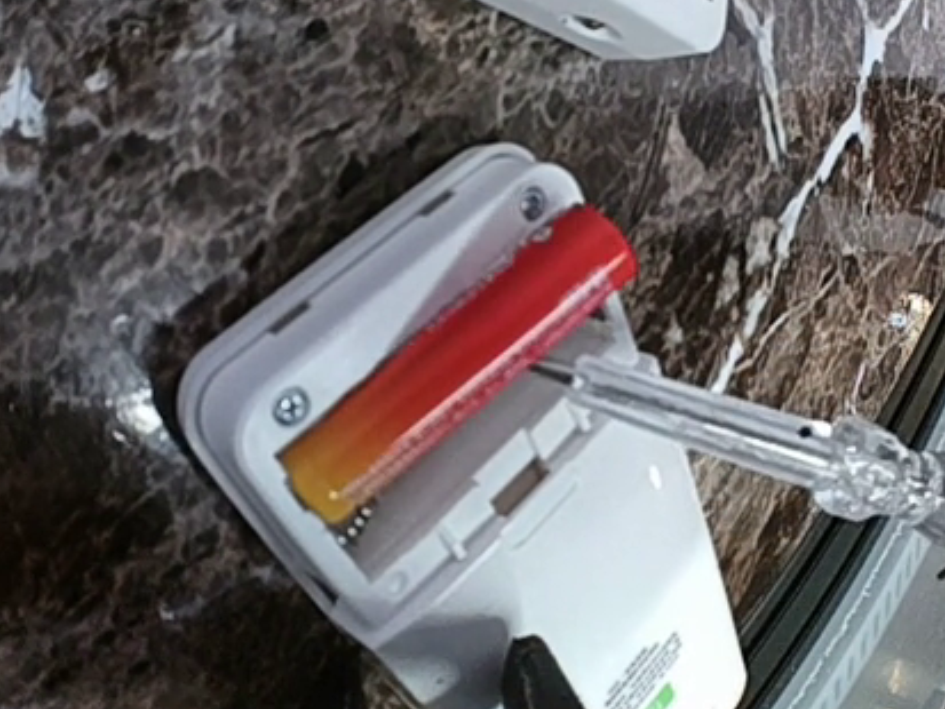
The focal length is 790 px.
How far left/right must the TCP travel to sit in line with the white remote at pixel (625,598) in centimeters? -> 2.8 to the right
How far ahead, along the approach direction, is the white remote at pixel (625,598) from the gripper fingers in centimeters? Digits only. -> 1.5
